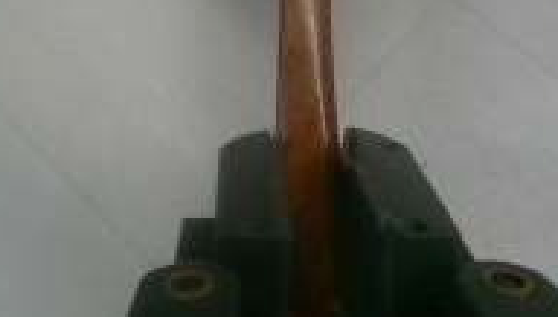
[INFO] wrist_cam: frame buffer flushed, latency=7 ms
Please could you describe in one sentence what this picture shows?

A long, glossy brown handle-like object sits between two dark gripper jaws, above a pale grey surface.

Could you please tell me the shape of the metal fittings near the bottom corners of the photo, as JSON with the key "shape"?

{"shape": "round"}

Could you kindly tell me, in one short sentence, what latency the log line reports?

The reported latency is 7 ms.

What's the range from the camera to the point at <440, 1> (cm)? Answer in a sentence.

The image puts the point at <440, 1> at a depth of 14.8 centimetres.

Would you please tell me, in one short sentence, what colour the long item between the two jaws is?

It is brown.

